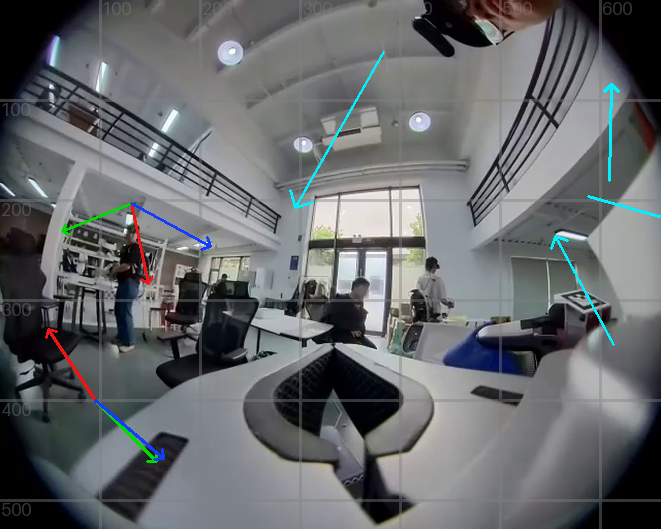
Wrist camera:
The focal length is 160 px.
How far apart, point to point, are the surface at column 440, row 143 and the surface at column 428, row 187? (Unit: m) About 1.70 m.
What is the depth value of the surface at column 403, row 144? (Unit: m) About 4.04 m.
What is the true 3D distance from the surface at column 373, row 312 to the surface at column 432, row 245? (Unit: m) About 2.49 m.
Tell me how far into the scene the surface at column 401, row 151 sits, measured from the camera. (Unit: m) About 4.12 m.
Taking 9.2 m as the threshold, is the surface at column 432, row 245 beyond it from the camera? No.
